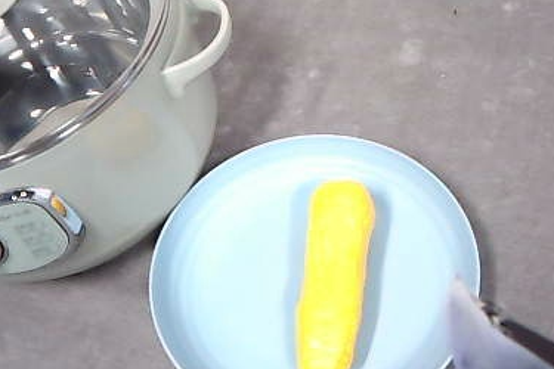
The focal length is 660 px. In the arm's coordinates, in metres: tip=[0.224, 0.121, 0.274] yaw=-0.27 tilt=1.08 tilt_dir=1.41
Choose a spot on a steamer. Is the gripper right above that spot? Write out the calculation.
Steamer: at (34, 145)
Spot straight below the gripper: below the picture
Offset right in the picture ~ -0.128 m
Offset up in the picture ~ 0.180 m
Picture right, in the arm's axes = (cos(yaw), sin(yaw)) = (cos(-0.27), sin(-0.27)) = (0.964, -0.267)
Picture up, in the arm's axes = (-sin(yaw), cos(yaw)) = (0.267, 0.964)
Move = offset right * picture right + offset up * picture up = -0.128 * (0.964, -0.267) + 0.180 * (0.267, 0.964) = (-0.075, 0.208) m
Goal = tip + move = (0.224, 0.121) + (-0.075, 0.208) = (0.149, 0.329) m
Distance to move = sqrt((-0.075)**2 + 0.208**2) = 0.221 m
Lined up (within 0.02 m)? 0.221 >= 0.02, so no
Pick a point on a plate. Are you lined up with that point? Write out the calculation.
Plate: at (225, 273)
Spot straight below the gripper: below the picture
Offset right in the picture ~ -0.048 m
Offset up in the picture ~ 0.169 m
Picture right, in the arm's axes = (cos(yaw), sin(yaw)) = (cos(-0.27), sin(-0.27)) = (0.964, -0.267)
Picture up, in the arm's axes = (-sin(yaw), cos(yaw)) = (0.267, 0.964)
Move = offset right * picture right + offset up * picture up = -0.048 * (0.964, -0.267) + 0.169 * (0.267, 0.964) = (-0.001, 0.176) m
Goal = tip + move = (0.224, 0.121) + (-0.001, 0.176) = (0.223, 0.297) m
Distance to move = sqrt((-0.001)**2 + 0.176**2) = 0.176 m
Lined up (within 0.02 m)? 0.176 >= 0.02, so no
